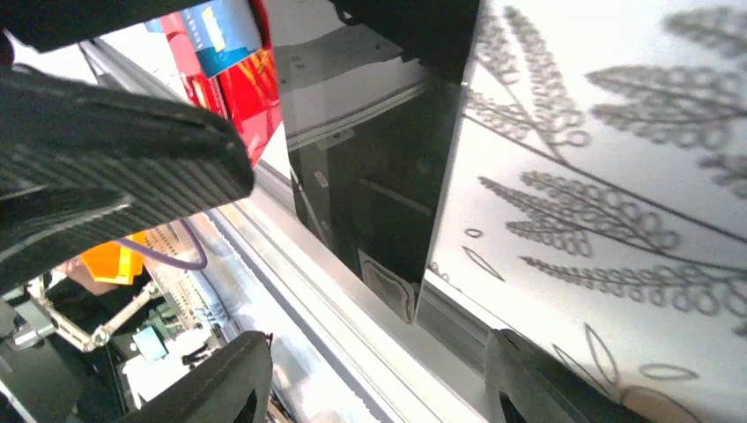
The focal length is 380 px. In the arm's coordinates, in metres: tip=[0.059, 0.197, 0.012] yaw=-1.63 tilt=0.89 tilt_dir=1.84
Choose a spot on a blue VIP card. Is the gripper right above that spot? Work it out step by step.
Blue VIP card: at (218, 21)
Where the gripper would land: (416, 322)
Error right in the picture ≈ -0.067 m
Error up in the picture ≈ 0.065 m
Picture right, in the arm's axes = (cos(yaw), sin(yaw)) = (cos(-1.63), sin(-1.63)) = (-0.059, -0.998)
Picture up, in the arm's axes = (-sin(yaw), cos(yaw)) = (0.998, -0.059)
Move = error right × picture right + error up × picture up = -0.067 × (-0.059, -0.998) + 0.065 × (0.998, -0.059) = (0.069, 0.063) m
New position = tip + move = (0.059, 0.197) + (0.069, 0.063) = (0.128, 0.260) m
Length of the move = √(0.069² + 0.063²) = 0.093 m
Lined up (within 0.02 m)? 0.093 ≥ 0.02, so no
